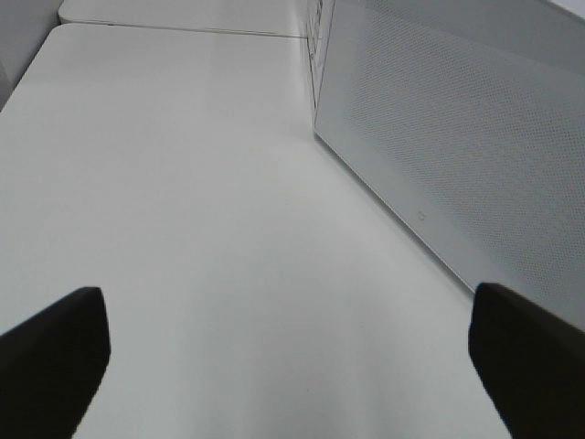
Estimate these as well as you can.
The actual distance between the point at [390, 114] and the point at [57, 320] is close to 0.35 m.
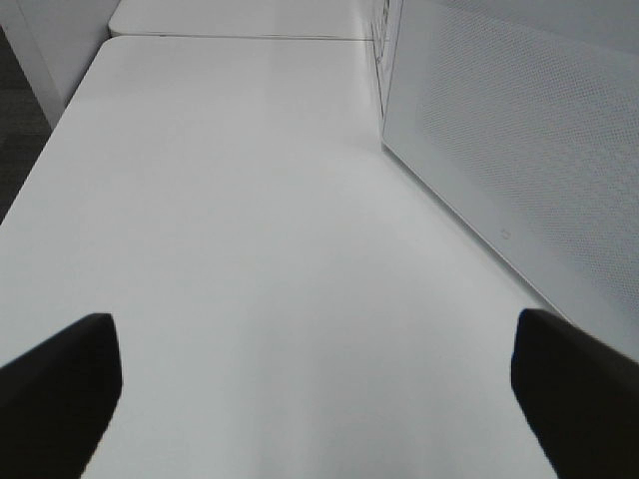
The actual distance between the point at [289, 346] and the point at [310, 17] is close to 0.53 m.
